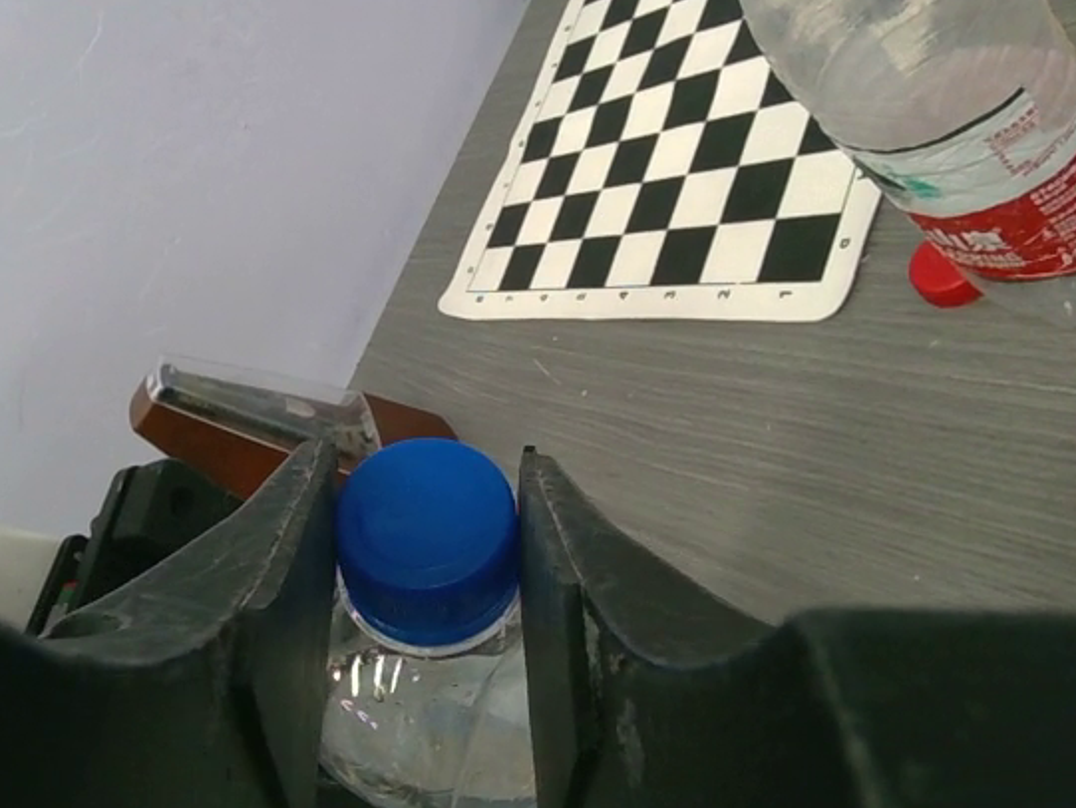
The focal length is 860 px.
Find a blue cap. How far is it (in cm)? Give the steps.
Position in the image: (426, 510)
Edges: (428, 438), (428, 645)
Size in pixels = 645 - 438 = 207 px
Actual size: about 3.2 cm
Depth = focal length * actual size / size in pixels = 860 * 3.2 / 207 = 13.3 cm
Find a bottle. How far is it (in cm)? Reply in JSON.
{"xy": [907, 32], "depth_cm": 21.3}
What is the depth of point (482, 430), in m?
0.565
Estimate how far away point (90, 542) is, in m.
0.201
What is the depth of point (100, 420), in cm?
71.5
